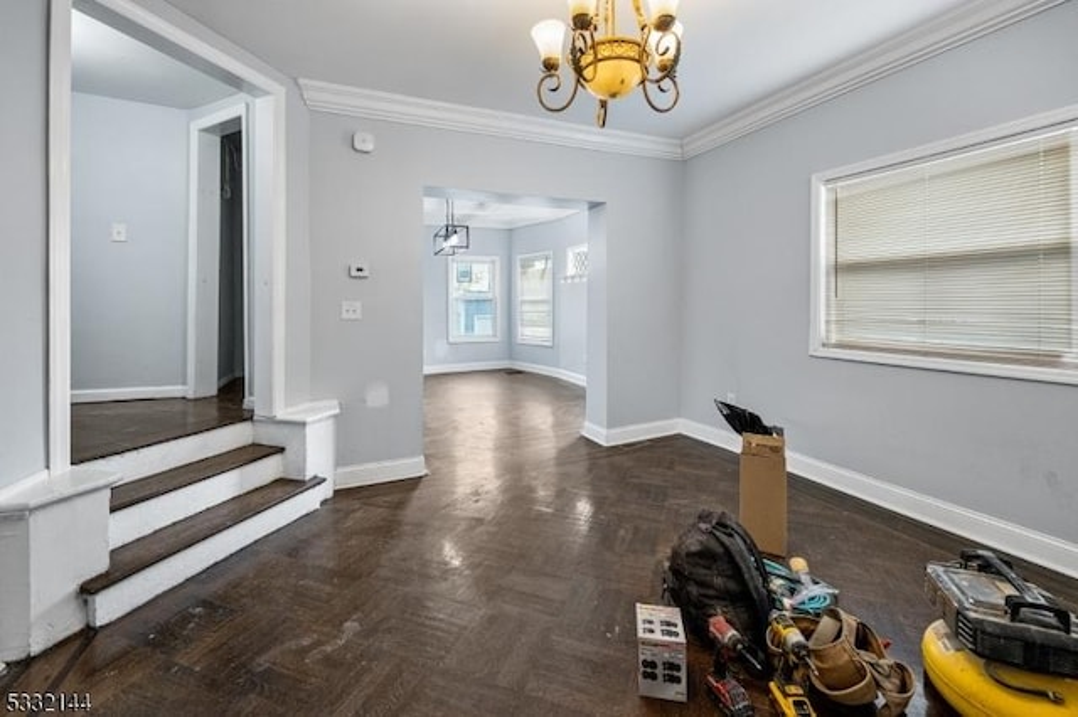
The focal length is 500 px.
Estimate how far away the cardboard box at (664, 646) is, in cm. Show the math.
Opposite edges: (660, 604), (663, 699)
True size: about 30.5 cm
Size in pixels = sqrt((663 - 660)^2 + (699 - 604)^2) = 95 px
Depth = focal length * true size / size in pixels = 500 * 30.5 / 95 = 160.5 cm
